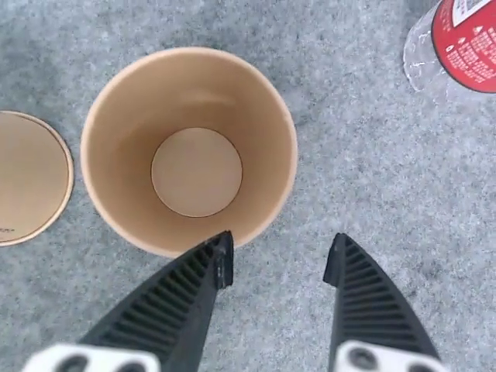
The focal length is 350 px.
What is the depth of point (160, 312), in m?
0.090
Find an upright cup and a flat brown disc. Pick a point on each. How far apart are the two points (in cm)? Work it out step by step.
Upright cup: pixel (191, 151), depth ≈ 20.1 cm
Flat brown disc: pixel (27, 177), depth ≈ 19.3 cm
Difference across the image ≈ 8.9 cm
Depth difference = 20.1 - 19.3 = 0.8 cm
Distance = sqrt(difference across the image^2 + depth difference^2) = sqrt(8.9^2 + 0.8^2) = 8.9 cm
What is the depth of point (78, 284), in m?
0.197
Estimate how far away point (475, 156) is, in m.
0.215
